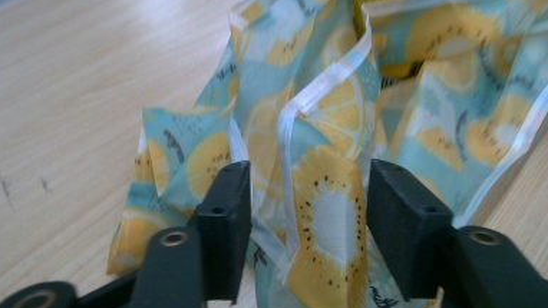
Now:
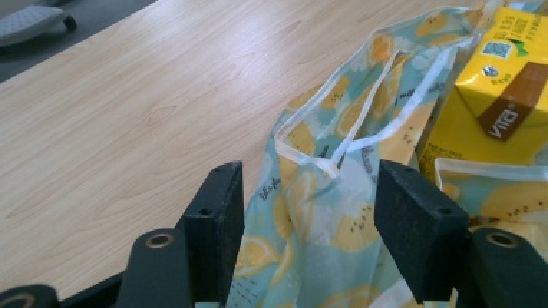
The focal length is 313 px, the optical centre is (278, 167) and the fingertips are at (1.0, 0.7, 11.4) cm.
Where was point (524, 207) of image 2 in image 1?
[437, 37]
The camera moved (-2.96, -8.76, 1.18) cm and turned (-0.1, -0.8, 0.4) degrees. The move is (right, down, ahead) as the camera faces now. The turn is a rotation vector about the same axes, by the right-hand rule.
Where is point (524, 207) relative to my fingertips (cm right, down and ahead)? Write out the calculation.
Match in image 1: (437, 37)
Lens distortion: small
Corrected for the turn = (437, 37) rotated by (0.1, 0.8, -0.4) degrees = (442, 34)
Parallax in y = 34 - 207 = -173 px
Pixels from centre = 34 - 167 = -133 px
Depth = (focal length × move down - pixels from centre × move ahead) / parallax = (313 × (-8.76) - (-133) × 1.18) / (-173) = (-2741.88 - (-156.94)) / (-173) = -2584.94 / (-173) = 14.9 cm
Right of the camera ≈ 11.9 cm
Down from the camera ≈ 1.9 cm
Offset = (right, down, depth) - fingertips = (11.9, 1.9, 14.9) - (1.0, 0.7, 11.4) = (10.9, 1.2, 3.5) cm
Between the fingers? no
